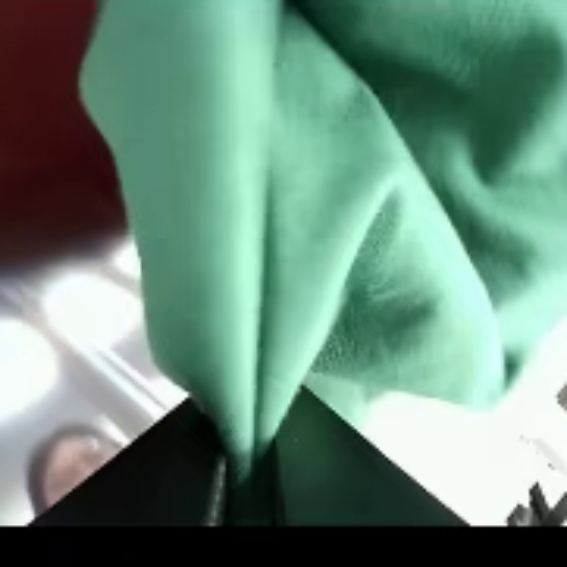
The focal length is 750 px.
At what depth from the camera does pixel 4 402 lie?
8.16 inches

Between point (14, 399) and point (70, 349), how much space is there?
0.068 feet

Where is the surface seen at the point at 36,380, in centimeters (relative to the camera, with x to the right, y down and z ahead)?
(-7.0, 2.8, 21.2)

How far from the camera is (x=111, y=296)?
0.707ft

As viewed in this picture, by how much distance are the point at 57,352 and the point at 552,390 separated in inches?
17.33

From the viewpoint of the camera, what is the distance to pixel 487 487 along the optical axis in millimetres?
616

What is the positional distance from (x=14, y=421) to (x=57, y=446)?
2.2 centimetres

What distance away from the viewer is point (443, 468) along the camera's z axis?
0.518m

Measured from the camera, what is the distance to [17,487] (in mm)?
227

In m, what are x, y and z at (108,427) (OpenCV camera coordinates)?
(-0.057, 0.047, 0.243)

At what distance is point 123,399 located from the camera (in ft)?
0.795

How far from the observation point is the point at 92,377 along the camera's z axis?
0.744 ft

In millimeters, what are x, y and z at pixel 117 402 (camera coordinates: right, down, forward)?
(-53, 38, 241)

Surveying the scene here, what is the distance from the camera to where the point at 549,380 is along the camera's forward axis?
0.564 meters

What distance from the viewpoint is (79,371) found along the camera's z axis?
22.2 cm
